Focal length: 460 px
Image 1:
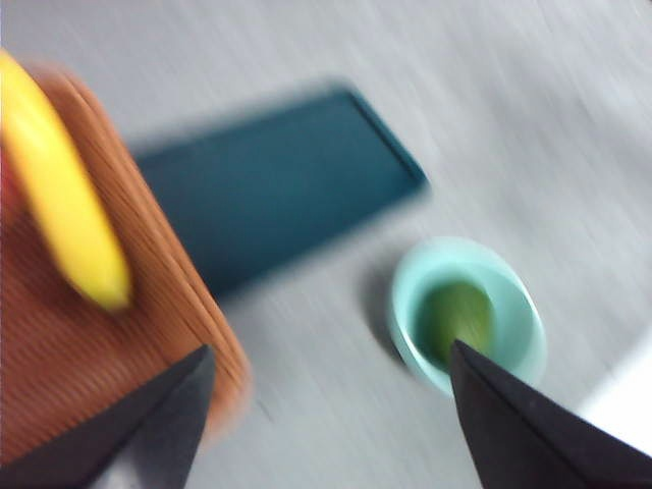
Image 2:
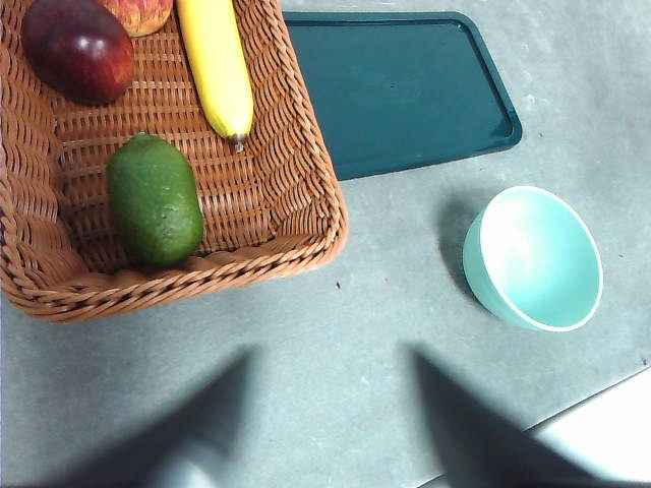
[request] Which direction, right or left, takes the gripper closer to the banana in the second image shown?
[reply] left
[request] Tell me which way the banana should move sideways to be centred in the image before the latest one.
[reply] right
